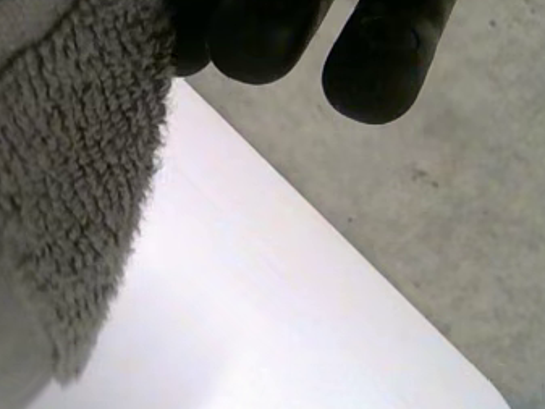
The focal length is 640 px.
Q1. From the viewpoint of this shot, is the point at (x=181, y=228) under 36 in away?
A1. Yes

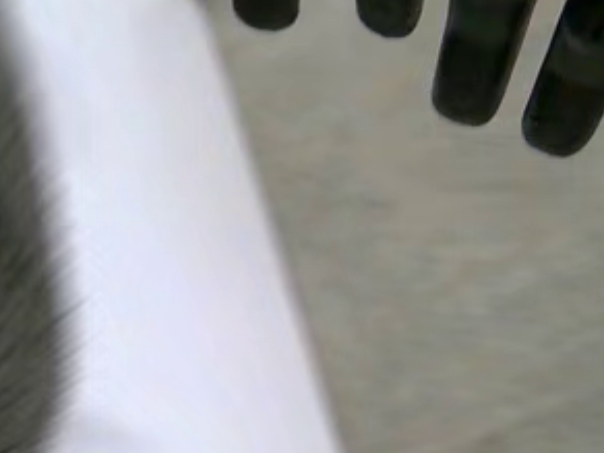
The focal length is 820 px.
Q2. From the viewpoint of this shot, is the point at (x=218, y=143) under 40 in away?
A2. Yes

